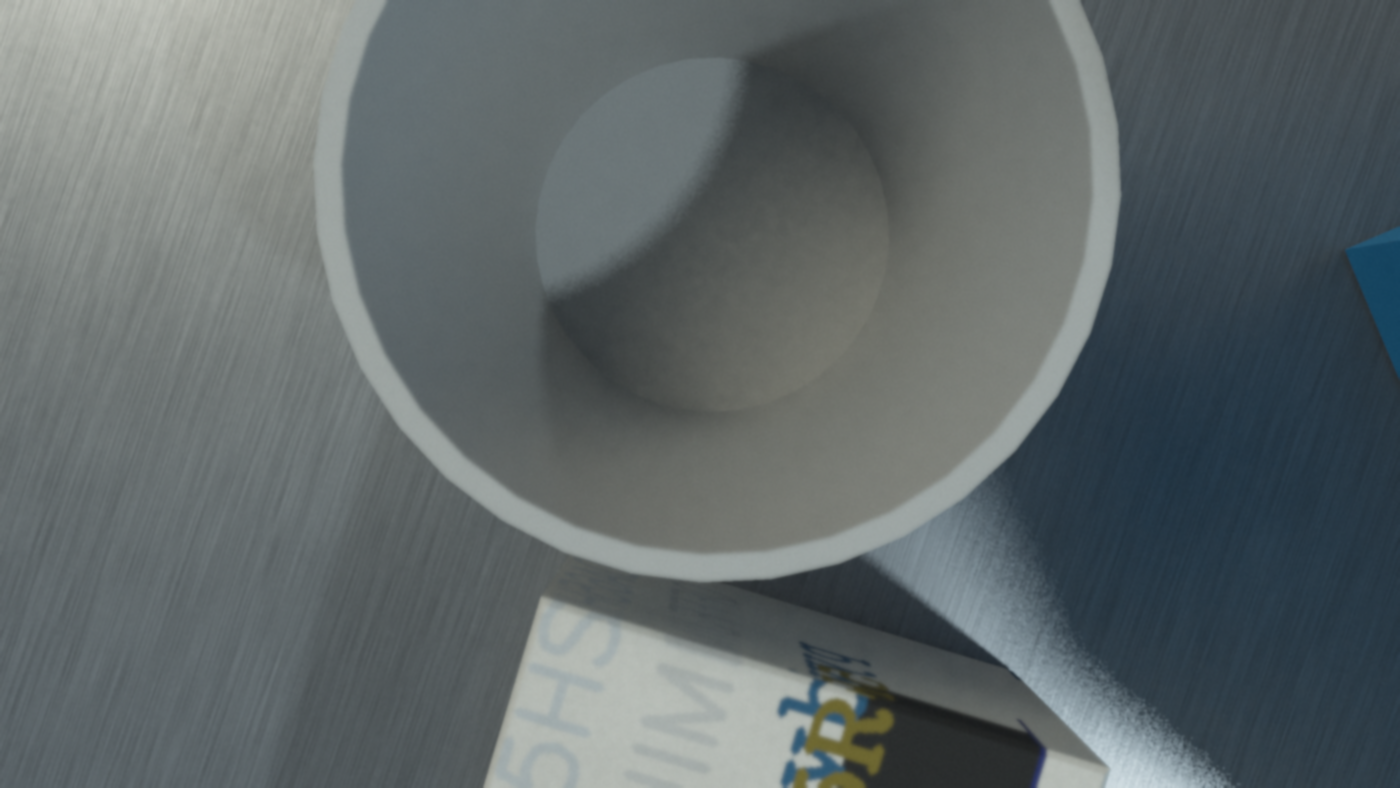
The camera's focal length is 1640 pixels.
Q1. What's the camera depth reading for the point at (1295, 173)? Roughly is fine. Answer in a sentence.
A1. The camera sees the point at (1295, 173) at a depth of 26 centimeters.

Q2. Between the point at (513, 764) and the cup located at (717, 257), which is further from where the shot was taken? Answer in a sentence.
A2. Depth comparison of the cup located at (717, 257) and the point at (513, 764): the farther is the cup located at (717, 257).

Q3. Estimate the distance from the camera to the point at (1100, 215). Roughly is fine. Answer in a sentence.
A3. In this image, the depth of the point at (1100, 215) is roughly 18 centimeters.

Q4. Can you tell how far the point at (907, 21) is from the camera? Roughly is fine. Answer in a sentence.
A4. From the viewpoint of this photo, the point at (907, 21) is 22 centimeters away.

